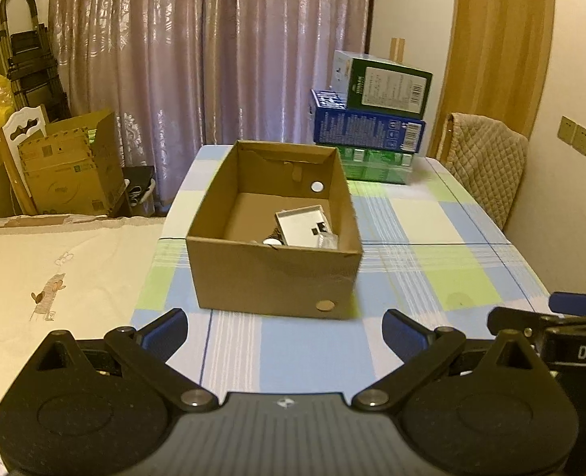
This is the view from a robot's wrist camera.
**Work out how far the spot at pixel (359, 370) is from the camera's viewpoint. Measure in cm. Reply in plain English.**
Looking through the camera, the spot at pixel (359, 370) is about 35.6cm away.

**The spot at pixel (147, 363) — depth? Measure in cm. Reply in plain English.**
The spot at pixel (147, 363) sits 7.0cm from the camera.

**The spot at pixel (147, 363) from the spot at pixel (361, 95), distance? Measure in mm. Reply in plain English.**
The direct distance between the spot at pixel (147, 363) and the spot at pixel (361, 95) works out to 686mm.

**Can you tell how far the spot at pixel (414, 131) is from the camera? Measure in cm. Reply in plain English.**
In this image, the depth of the spot at pixel (414, 131) is roughly 66.9cm.

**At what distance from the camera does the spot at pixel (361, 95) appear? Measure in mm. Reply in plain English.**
The depth of the spot at pixel (361, 95) is 621mm.

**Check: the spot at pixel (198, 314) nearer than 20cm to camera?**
No.

